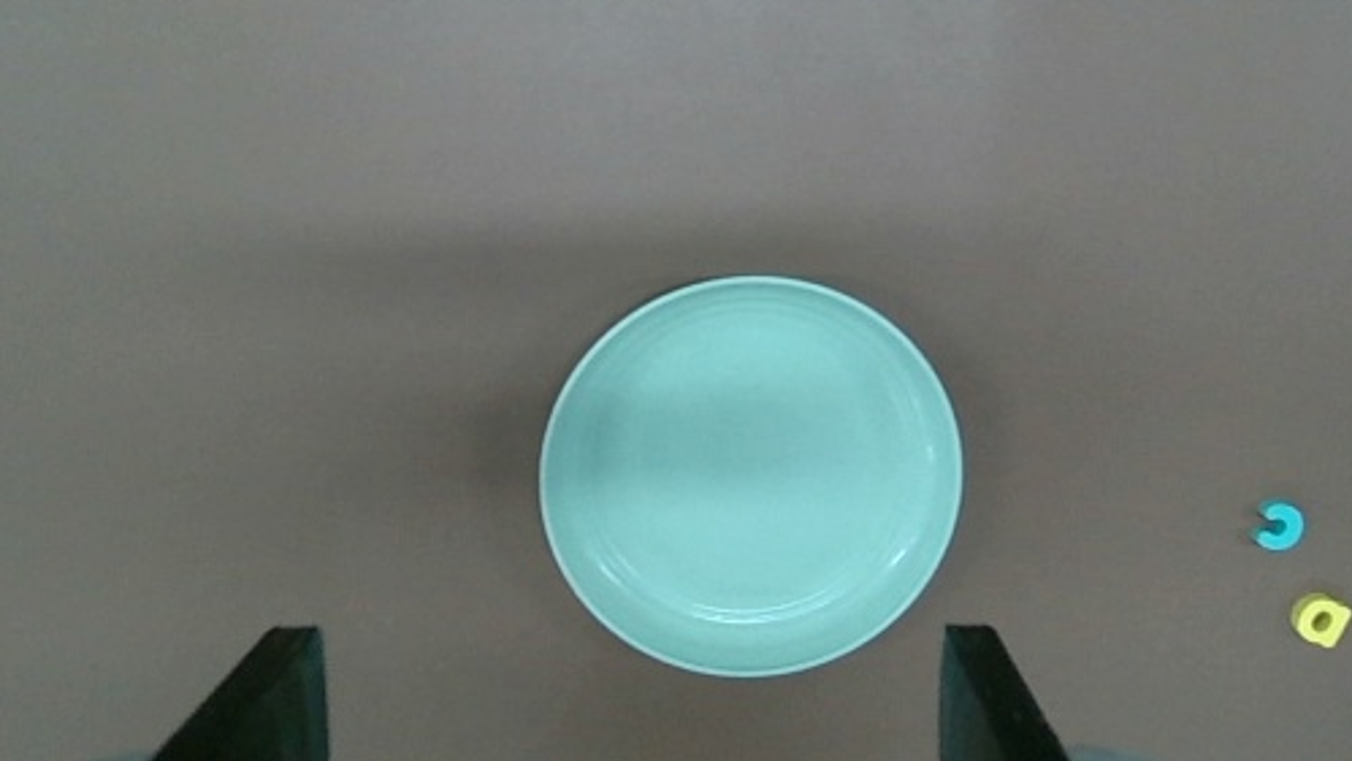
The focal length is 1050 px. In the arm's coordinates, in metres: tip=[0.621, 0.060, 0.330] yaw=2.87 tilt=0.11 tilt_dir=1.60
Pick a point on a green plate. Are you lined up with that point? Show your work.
Green plate: at (757, 464)
Going straight down, the gripper lands at: (657, 251)
Error right in the image: about 0.046 m
Error up in the image: about -0.105 m
Image right, in the arm's axes = (cos(yaw), sin(yaw)) = (cos(2.87), sin(2.87)) = (-0.963, 0.268)
Image up, in the arm's axes = (-sin(yaw), cos(yaw)) = (-0.268, -0.963)
Move = error right * image right + error up * image up = 0.046 * (-0.963, 0.268) + (-0.105) * (-0.268, -0.963) = (-0.016, 0.113) m
New position = tip + move = (0.621, 0.060) + (-0.016, 0.113) = (0.605, 0.173) m
Length of the move = sqrt((-0.016)^2 + 0.113^2) = 0.114 m
Lined up (within 0.02 m)? 0.114 >= 0.02, so no
